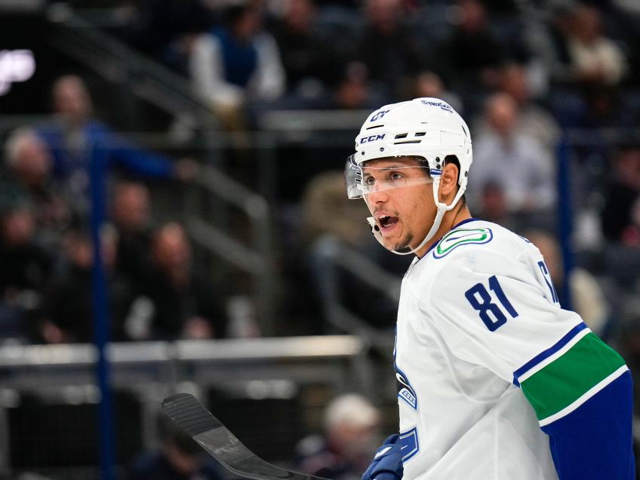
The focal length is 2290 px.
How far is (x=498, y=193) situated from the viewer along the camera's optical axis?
12.2m

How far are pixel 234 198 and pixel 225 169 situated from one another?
0.82 feet

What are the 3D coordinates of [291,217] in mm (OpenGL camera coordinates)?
(-150, 116, -12071)

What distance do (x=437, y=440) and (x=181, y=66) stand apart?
12285mm

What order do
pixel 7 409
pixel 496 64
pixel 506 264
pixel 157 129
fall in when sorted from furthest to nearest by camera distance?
pixel 496 64
pixel 157 129
pixel 7 409
pixel 506 264

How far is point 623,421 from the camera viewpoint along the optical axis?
4.52m

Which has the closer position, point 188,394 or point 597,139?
point 188,394

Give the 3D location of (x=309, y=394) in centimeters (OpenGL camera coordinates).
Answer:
(-5, -78, -1161)

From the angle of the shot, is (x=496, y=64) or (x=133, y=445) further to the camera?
(x=496, y=64)

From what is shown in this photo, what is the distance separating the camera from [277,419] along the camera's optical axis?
11.5 m

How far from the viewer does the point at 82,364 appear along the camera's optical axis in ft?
36.4

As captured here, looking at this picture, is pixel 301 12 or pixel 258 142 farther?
pixel 301 12

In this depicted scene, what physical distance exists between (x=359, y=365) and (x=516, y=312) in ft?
24.3

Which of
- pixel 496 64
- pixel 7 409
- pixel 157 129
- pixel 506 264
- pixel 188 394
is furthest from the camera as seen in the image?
pixel 496 64

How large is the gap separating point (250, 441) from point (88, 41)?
6501 mm

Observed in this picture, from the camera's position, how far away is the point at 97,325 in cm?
1084

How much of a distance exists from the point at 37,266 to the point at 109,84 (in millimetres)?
4601

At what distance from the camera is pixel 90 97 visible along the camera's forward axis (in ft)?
53.0

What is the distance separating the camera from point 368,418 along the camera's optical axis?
11.0 meters

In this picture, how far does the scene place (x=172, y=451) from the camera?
10.8m

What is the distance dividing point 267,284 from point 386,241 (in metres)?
6.60

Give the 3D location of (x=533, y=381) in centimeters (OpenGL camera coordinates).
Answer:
(41, -27, -443)

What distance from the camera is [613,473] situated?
14.6 ft
